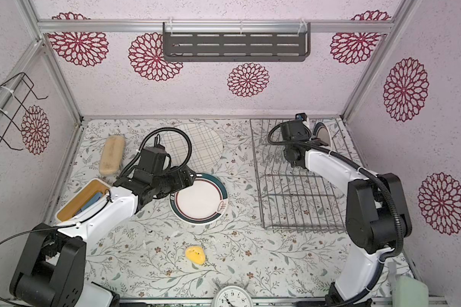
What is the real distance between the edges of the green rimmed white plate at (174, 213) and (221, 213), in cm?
15.5
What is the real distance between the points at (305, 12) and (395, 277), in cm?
84.7
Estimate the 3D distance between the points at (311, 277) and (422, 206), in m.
0.41
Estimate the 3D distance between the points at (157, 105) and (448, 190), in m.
1.02
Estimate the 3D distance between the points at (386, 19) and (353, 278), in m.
0.84
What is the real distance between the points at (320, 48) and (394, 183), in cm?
66.9
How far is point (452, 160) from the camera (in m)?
0.77
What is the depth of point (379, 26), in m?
0.95
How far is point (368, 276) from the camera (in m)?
0.59
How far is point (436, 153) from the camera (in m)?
0.82
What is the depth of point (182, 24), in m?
0.93
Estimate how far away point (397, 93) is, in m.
0.97
